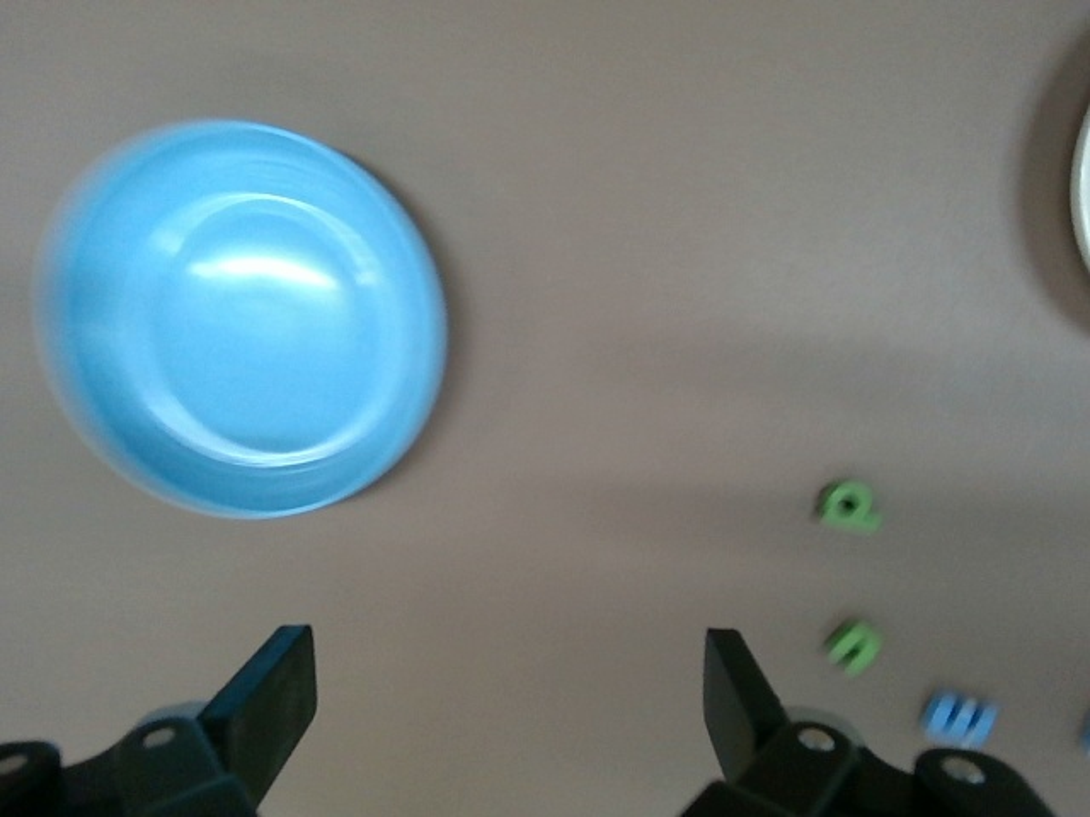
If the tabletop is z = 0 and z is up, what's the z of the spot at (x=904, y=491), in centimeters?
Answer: 0.0 centimetres
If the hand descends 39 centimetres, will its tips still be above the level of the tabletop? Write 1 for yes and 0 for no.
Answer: 0
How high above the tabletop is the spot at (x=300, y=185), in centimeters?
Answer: 1.6 centimetres
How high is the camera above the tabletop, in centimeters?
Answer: 36.2 centimetres
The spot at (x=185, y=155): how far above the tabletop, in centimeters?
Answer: 1.7 centimetres
